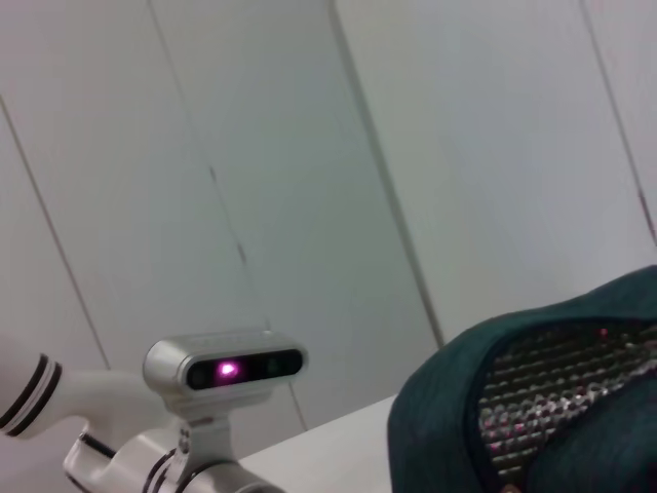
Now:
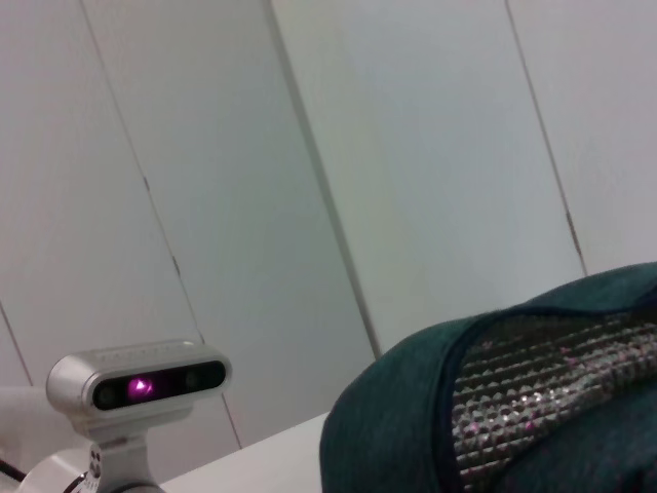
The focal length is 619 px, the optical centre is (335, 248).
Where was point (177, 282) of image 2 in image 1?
[242, 270]
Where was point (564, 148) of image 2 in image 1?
[637, 129]
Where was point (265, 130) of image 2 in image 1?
[326, 119]
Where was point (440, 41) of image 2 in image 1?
[506, 24]
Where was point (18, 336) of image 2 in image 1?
[97, 321]
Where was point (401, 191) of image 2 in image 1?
[465, 177]
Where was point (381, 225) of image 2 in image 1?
[443, 211]
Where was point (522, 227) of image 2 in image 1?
[592, 211]
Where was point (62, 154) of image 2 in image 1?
[133, 148]
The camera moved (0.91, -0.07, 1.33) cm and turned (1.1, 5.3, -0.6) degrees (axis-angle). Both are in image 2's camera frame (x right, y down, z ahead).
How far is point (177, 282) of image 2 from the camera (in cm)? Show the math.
In image 1: (242, 270)
Lens distortion: small
Corrected for the turn = (242, 270) rotated by (-1.1, -5.3, 0.6) degrees = (182, 281)
Shift in x = 182 − 177 = 5 px, too small to triangulate
Depth ≈ 136.5 cm
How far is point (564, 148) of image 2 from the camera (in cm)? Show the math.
In image 1: (637, 129)
Lens distortion: small
Corrected for the turn = (637, 129) rotated by (-1.1, -5.3, 0.6) degrees = (569, 148)
Shift in x = 569 − 564 = 5 px, too small to triangulate
Depth ≈ 59.5 cm
